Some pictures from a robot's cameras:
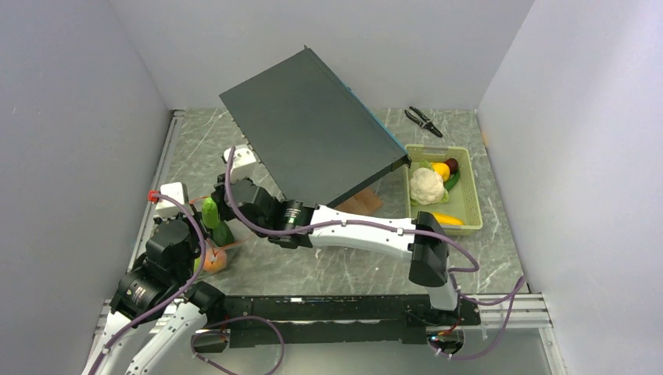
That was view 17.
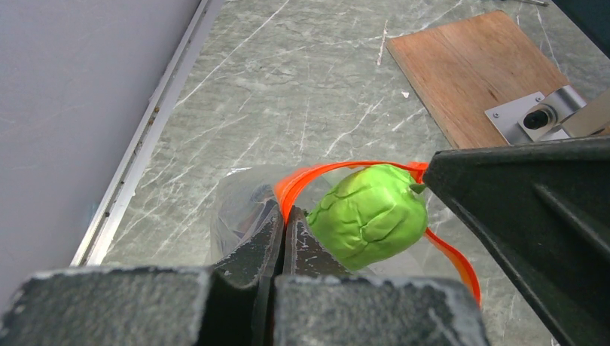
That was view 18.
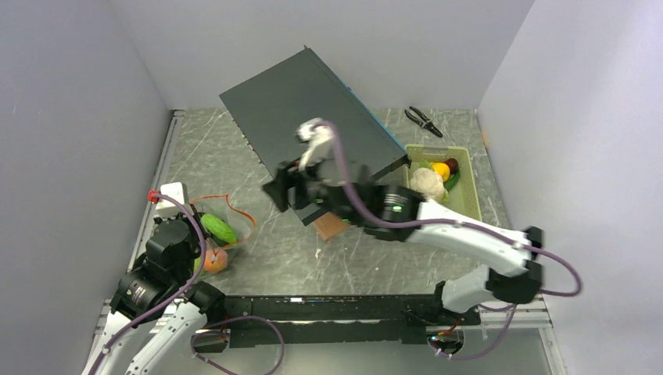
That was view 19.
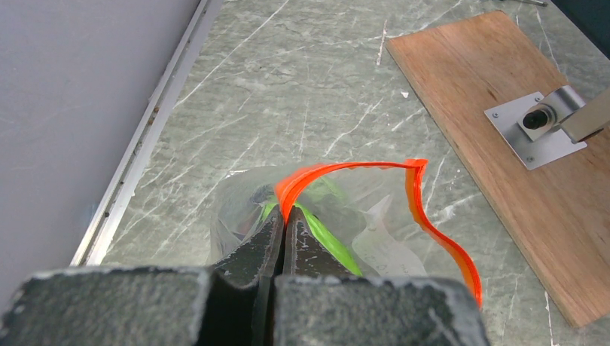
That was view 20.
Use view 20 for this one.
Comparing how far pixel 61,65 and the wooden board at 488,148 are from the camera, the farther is the wooden board at 488,148.
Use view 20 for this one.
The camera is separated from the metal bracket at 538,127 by sixteen inches.
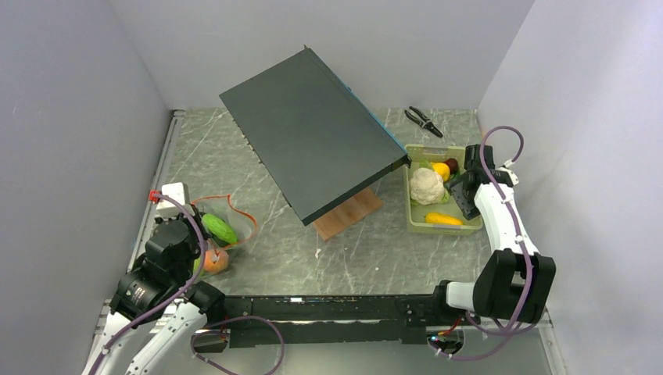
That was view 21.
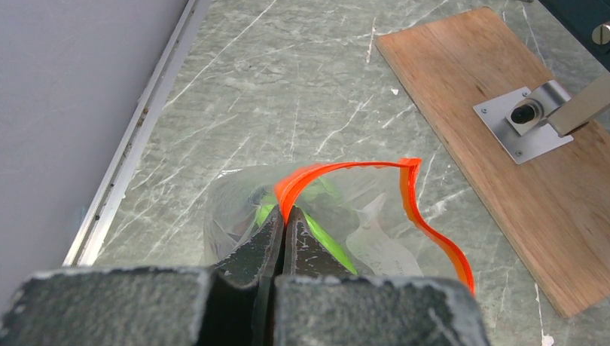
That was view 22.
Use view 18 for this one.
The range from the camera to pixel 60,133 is fourteen inches.
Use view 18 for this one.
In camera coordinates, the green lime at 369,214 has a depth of six inches.
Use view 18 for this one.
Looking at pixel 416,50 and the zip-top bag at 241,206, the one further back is pixel 416,50.
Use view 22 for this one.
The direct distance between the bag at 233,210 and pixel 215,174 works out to two inches.
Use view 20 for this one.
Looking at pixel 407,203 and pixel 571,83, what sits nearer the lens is pixel 407,203.
